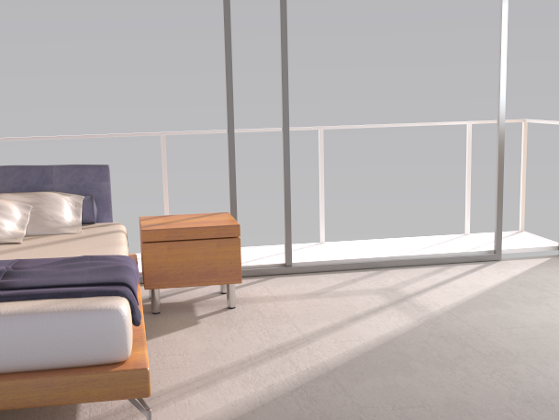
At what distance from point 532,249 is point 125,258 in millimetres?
3854

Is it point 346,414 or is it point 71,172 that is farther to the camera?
point 71,172

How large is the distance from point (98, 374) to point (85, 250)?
131 centimetres

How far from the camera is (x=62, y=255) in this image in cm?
429

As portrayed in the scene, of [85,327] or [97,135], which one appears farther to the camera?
[97,135]

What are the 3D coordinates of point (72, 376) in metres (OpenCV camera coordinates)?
(-0.83, 0.67, 3.23)

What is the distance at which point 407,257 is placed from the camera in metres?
6.52

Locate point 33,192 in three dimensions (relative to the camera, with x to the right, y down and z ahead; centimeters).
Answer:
(-159, -11, 523)

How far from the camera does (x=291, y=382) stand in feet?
13.0

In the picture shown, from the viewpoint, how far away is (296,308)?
5.30 metres

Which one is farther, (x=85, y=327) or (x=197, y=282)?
(x=197, y=282)

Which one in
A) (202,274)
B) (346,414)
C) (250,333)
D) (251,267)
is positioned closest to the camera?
(346,414)

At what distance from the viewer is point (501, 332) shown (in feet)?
15.4

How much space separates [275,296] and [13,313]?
2617mm

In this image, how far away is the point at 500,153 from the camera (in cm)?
646

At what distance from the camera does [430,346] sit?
4.47 m

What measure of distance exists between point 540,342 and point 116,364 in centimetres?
241

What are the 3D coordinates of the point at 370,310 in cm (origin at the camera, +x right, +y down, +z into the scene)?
(58, 64, 522)

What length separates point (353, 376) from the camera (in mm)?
4025

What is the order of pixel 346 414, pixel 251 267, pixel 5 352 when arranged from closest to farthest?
pixel 5 352 → pixel 346 414 → pixel 251 267

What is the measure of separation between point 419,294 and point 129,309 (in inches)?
106

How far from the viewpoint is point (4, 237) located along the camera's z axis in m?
4.72

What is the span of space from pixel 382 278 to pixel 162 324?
1842 millimetres
